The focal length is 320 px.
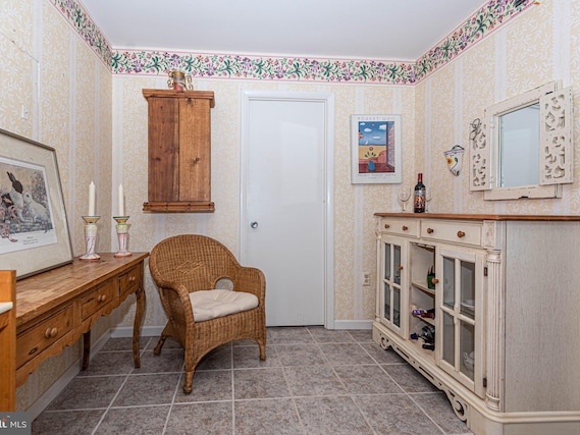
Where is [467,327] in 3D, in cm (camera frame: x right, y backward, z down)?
(94, -173, 58)

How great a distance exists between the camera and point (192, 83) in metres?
2.87

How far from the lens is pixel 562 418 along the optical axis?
60.5 inches

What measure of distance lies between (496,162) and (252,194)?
1.93 meters

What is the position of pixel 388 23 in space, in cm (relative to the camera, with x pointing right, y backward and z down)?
(76, -249, -148)

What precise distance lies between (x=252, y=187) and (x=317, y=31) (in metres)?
1.41

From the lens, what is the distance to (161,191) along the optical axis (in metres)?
2.58

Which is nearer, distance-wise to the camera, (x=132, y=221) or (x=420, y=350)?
(x=420, y=350)

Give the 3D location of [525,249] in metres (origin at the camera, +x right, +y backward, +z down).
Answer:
(1.11, -1.54, 0.15)

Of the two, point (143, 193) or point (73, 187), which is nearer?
point (73, 187)

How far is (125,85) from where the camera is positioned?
284 cm

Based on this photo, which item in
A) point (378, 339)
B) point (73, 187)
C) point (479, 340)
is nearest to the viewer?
point (479, 340)

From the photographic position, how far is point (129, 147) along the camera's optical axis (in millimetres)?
2847

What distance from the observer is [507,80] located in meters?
2.06

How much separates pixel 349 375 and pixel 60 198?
208 cm

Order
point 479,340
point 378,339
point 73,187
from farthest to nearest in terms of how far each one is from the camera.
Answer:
point 378,339
point 73,187
point 479,340

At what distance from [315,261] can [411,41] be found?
6.92 feet

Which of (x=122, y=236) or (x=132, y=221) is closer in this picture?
(x=122, y=236)

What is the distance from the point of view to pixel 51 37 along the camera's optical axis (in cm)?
189

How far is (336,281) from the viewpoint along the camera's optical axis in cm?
308

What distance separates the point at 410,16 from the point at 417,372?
256cm

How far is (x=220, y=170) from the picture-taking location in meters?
2.95

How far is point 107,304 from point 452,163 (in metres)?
2.51
